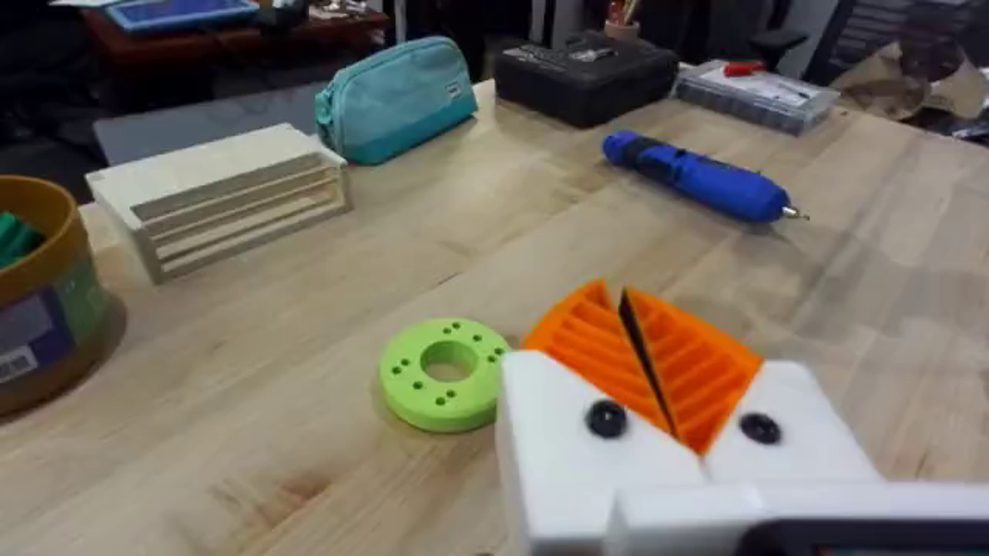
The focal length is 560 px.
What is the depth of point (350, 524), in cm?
29.7
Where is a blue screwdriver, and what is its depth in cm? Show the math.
Position in the image: (719, 184)
Endpoints: (603, 147), (805, 215)
Size in pixels = √((805 - 603)² + (215 - 147)²) = 213 px
Physical size ≈ 22.0 cm
Depth = focal length · physical size / size in pixels = 560 · 22.0 / 213 = 57.8 cm
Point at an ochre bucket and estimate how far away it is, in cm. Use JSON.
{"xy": [53, 295], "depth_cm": 32.0}
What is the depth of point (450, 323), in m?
0.395
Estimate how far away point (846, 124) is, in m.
0.797
